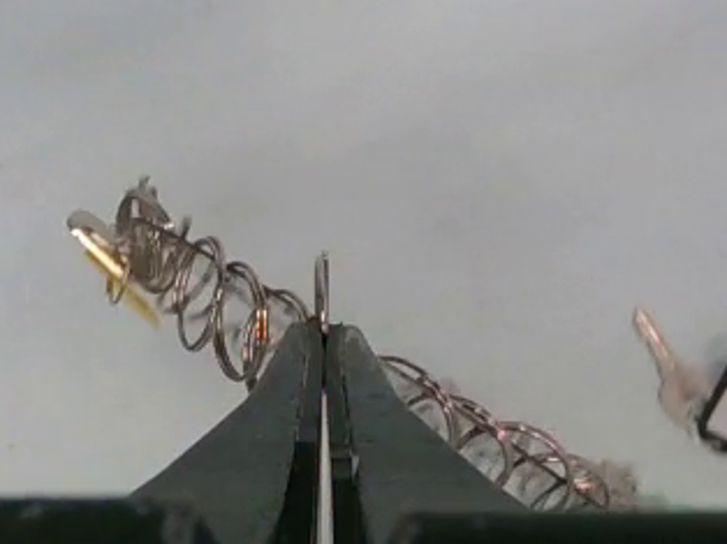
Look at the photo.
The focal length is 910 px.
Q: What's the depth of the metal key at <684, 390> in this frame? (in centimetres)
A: ~38.9 centimeters
